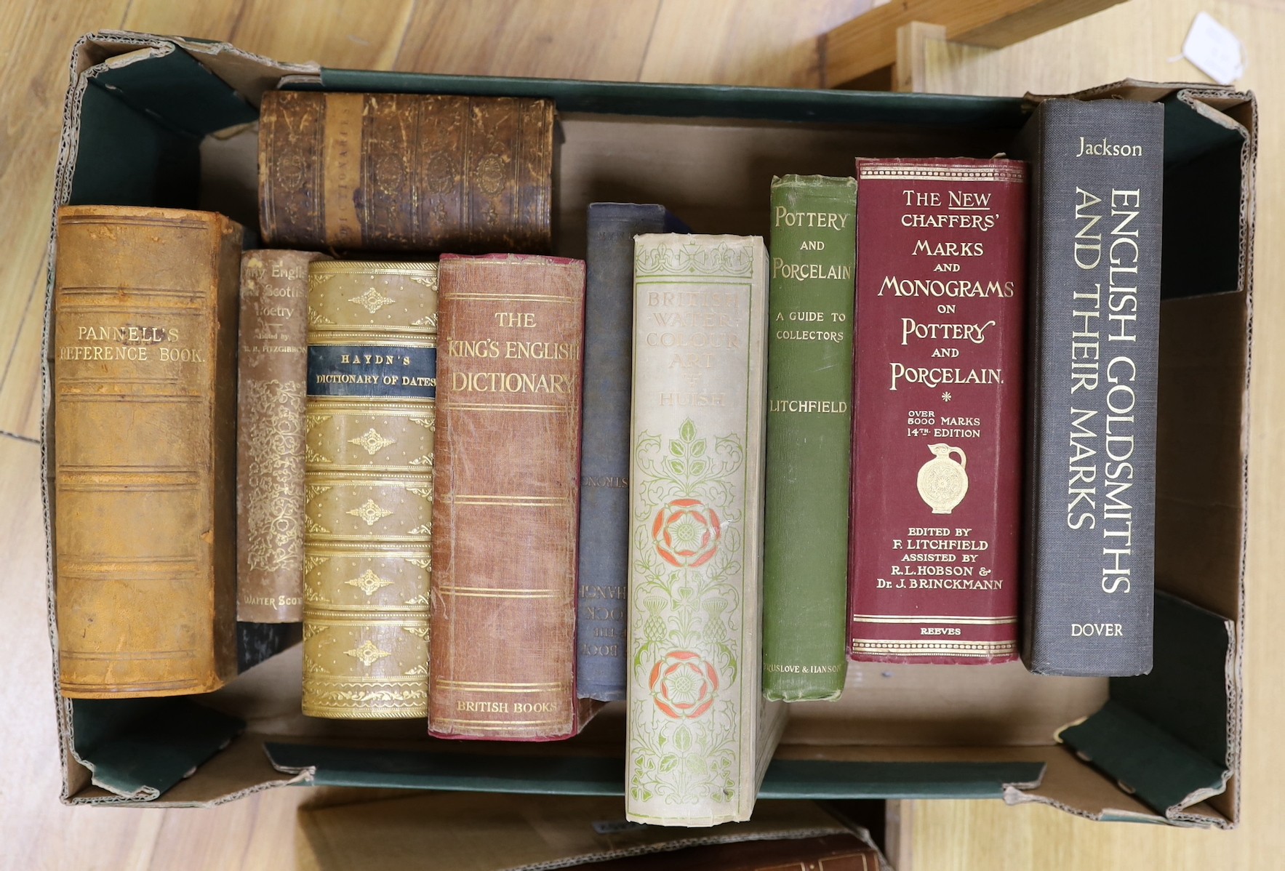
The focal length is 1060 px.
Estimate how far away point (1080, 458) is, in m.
0.445
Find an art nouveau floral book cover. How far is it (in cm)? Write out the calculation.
Pixel: (698, 532)
Edges: (693, 825), (698, 239)
Span in pixels = sqrt((698 - 693)^2 + (825 - 239)^2) = 586 px
True span: about 24.2 cm
Distance from the camera = focal length * true span / span in pixels = 1060 * 24.2 / 586 = 43.8 cm
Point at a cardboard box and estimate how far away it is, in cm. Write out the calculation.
Pixel: (720, 185)
Edges: (45, 374), (1241, 545)
Span in pixels = sqrt((1241 - 45)^2 + (545 - 374)^2) = 1208 px
True span: about 58.2 cm
Distance from the camera = focal length * true span / span in pixels = 1060 * 58.2 / 1208 = 51.1 cm
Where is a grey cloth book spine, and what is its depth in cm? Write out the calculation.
Pixel: (1094, 385)
Edges: (1086, 675), (1097, 100)
Span in pixels = sqrt((1097 - 1086)^2 + (675 - 100)^2) = 575 px
True span: about 24.1 cm
Distance from the camera = focal length * true span / span in pixels = 1060 * 24.1 / 575 = 44.4 cm
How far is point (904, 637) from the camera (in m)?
0.463
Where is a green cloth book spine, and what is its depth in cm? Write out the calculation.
Pixel: (806, 437)
Edges: (802, 699), (814, 179)
Span in pixels = sqrt((814 - 802)^2 + (699 - 179)^2) = 520 px
True span: about 22.3 cm
Distance from the camera = focal length * true span / span in pixels = 1060 * 22.3 / 520 = 45.5 cm
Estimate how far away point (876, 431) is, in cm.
45.8
